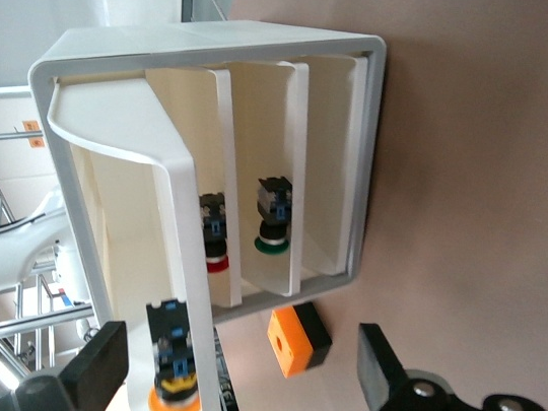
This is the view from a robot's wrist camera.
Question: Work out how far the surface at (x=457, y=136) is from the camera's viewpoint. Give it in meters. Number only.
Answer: 0.308

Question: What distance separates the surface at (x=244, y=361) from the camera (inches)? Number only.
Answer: 43.7

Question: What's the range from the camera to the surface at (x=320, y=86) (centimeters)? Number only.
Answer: 37.3

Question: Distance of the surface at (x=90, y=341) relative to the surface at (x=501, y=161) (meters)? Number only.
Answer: 0.275

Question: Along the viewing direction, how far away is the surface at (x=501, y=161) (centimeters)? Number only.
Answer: 27.5

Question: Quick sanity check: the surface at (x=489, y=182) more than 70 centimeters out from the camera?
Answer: nope

